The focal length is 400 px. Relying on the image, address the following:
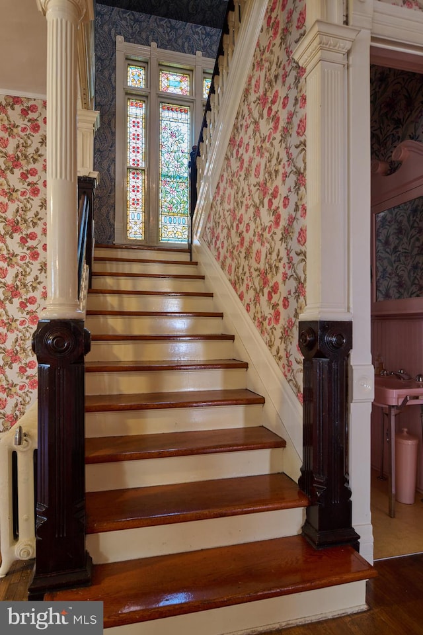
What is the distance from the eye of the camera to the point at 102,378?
2254mm

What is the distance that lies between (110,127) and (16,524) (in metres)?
4.40

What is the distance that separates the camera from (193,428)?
7.01ft

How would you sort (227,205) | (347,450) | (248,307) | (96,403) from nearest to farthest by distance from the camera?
(347,450) < (96,403) < (248,307) < (227,205)

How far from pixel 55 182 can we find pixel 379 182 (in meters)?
2.37

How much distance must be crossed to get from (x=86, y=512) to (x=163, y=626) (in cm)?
48

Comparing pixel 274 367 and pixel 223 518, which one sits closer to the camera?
pixel 223 518

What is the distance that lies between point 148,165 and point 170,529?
439cm

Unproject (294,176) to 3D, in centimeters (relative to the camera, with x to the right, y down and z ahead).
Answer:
(40, -68, 196)

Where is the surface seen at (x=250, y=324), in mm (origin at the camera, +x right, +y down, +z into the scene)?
(247, 44, 2531)

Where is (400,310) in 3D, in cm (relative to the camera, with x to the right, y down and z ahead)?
(129, -5, 275)

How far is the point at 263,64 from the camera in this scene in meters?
2.38

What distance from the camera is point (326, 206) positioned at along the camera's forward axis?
1.68m

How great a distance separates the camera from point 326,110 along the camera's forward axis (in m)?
1.68

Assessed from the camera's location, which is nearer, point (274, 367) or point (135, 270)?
point (274, 367)

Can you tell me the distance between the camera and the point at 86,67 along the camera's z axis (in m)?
2.69

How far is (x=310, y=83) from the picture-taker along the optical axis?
1.74m

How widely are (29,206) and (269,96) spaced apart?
191 centimetres

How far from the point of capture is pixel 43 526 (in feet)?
4.75

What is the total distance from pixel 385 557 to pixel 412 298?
157 centimetres

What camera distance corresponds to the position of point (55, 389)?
1.45m

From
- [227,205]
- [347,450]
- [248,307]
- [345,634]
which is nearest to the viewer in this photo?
[345,634]

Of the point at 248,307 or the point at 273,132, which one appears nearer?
the point at 273,132
